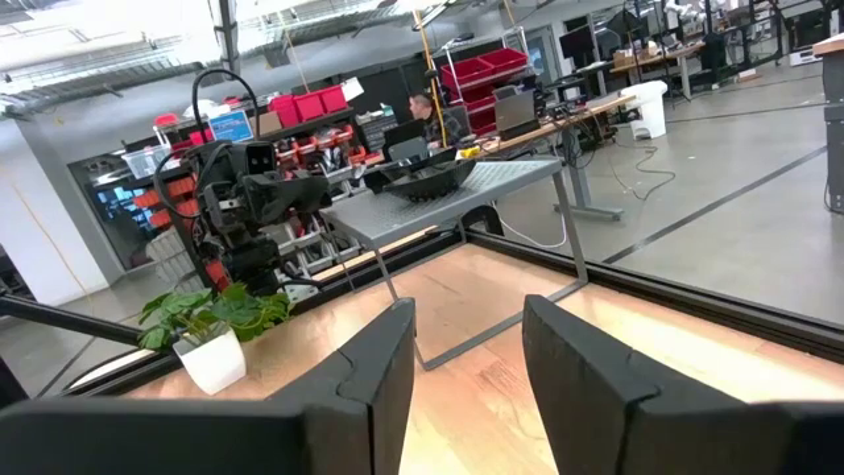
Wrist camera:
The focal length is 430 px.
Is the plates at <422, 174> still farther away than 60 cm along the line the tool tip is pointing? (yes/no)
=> no
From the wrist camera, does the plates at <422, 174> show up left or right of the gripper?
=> left
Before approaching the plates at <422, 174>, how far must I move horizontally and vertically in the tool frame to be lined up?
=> left: 1.3 cm, down: 4.6 cm
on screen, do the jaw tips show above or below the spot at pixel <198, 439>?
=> above
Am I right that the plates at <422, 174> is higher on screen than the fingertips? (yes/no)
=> yes
